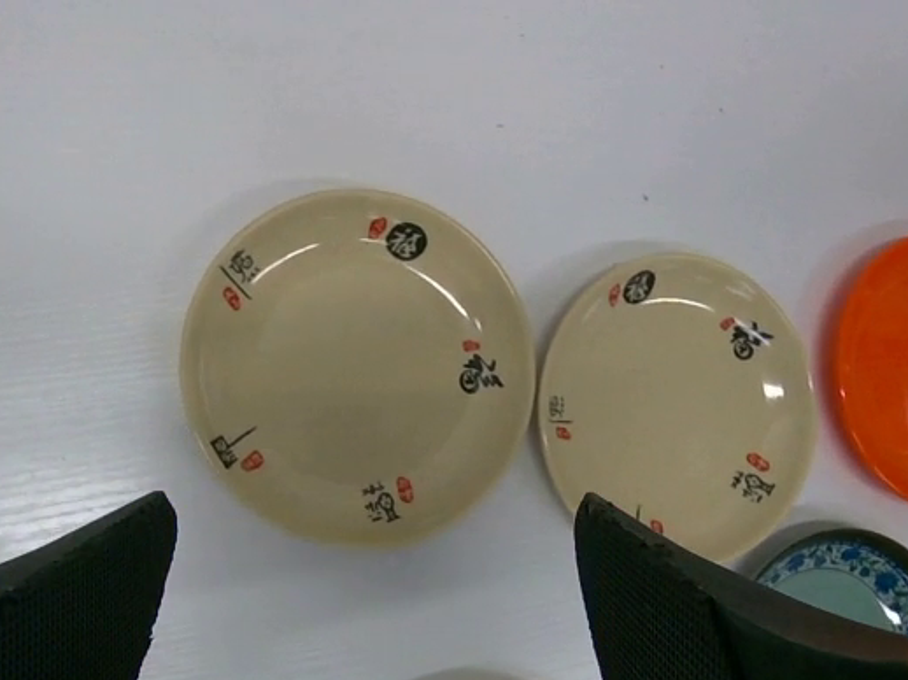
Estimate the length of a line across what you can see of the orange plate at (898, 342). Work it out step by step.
Real size ≈ 13.1 cm
Edge pixels: (896, 242), (896, 491)
Size in the image = 491 - 242 = 249 px
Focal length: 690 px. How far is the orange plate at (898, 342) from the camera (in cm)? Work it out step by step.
Distance from the camera = focal length · real size / size in the image = 690 · 13.1 / 249 = 36.3 cm
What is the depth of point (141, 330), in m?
0.284
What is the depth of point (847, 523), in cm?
36.4
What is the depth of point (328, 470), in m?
0.298
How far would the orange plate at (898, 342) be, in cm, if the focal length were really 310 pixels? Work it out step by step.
Distance from the camera = focal length · real size / size in the image = 310 · 13.1 / 249 = 16.3 cm
